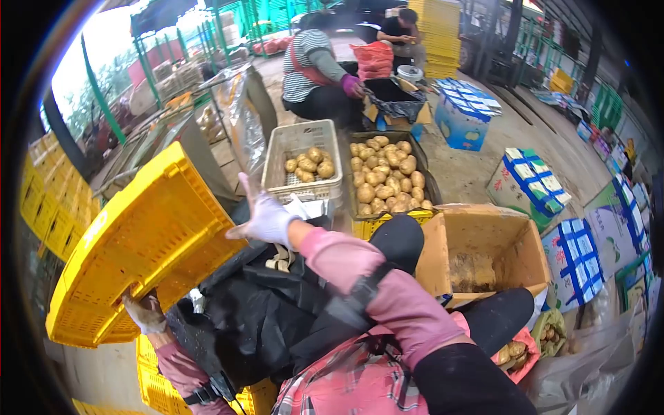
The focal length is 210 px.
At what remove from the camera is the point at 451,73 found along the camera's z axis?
239.9 cm

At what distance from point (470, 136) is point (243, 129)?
1498 millimetres

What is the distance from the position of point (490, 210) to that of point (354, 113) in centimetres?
101.0

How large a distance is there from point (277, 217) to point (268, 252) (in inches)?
15.65

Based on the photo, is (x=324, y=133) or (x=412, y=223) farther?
(x=324, y=133)

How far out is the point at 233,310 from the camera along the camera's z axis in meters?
0.556

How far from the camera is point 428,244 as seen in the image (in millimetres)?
660

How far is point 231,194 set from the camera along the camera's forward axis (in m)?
0.773

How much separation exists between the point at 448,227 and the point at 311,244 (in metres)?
0.616

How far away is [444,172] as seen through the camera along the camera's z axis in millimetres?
1242

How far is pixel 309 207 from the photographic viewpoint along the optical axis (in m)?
0.884

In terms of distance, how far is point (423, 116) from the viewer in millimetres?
1107

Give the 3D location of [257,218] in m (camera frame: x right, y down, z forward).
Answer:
(-0.142, -0.009, 0.342)

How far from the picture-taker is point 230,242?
500mm

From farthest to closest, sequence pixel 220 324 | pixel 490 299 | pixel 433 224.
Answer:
pixel 433 224 > pixel 220 324 > pixel 490 299

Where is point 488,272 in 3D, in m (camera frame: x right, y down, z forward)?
(0.738, 0.243, 0.859)

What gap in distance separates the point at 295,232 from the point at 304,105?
1146 mm

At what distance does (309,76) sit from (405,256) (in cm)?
121.7

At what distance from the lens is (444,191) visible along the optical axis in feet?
3.801

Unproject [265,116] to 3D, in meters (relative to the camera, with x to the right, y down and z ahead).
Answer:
(-0.461, -0.647, 1.107)

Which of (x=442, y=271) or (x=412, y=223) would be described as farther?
(x=442, y=271)

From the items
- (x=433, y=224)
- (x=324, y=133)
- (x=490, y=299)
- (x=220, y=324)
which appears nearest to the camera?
(x=490, y=299)

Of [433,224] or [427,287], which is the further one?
[433,224]
